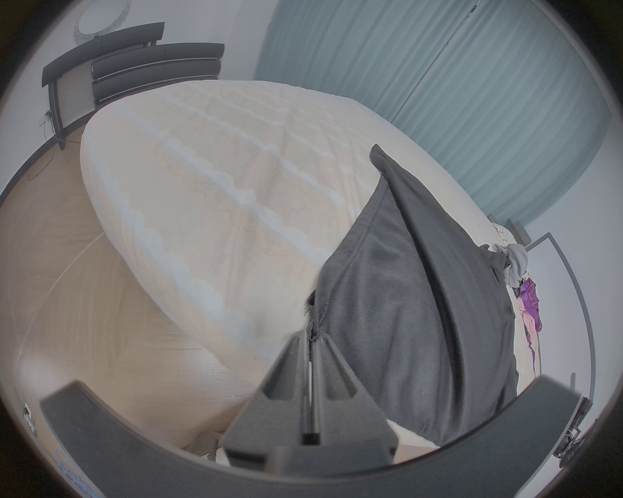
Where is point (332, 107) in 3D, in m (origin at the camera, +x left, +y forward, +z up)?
(-0.073, 0.459, 0.478)

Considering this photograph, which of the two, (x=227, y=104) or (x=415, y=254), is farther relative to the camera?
(x=227, y=104)

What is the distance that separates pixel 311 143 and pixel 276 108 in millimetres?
139

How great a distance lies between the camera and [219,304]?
0.091 meters

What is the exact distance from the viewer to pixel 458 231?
0.924ft

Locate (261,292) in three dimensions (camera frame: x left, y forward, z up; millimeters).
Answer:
(31, 101, -27)

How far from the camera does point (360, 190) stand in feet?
0.663

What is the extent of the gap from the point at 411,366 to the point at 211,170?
235 mm

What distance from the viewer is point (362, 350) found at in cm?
9.5

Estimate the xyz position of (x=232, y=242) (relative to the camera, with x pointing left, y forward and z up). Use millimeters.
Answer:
(54, 109, 5)

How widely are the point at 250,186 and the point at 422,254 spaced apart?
0.206m

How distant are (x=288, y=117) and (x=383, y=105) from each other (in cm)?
146.4

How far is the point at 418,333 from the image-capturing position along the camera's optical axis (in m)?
0.118

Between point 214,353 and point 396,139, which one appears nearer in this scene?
point 214,353

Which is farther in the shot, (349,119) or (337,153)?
(349,119)

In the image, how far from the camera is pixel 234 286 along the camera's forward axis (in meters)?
0.098

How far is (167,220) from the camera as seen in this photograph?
0.323 ft

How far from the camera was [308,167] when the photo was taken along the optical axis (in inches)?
7.30

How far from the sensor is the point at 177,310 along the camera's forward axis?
0.091 metres

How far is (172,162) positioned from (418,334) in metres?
0.268

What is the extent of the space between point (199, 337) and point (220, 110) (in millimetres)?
296

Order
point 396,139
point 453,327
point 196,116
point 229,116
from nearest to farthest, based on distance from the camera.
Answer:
point 453,327 → point 196,116 → point 229,116 → point 396,139

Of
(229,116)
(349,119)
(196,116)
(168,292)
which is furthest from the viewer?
(349,119)
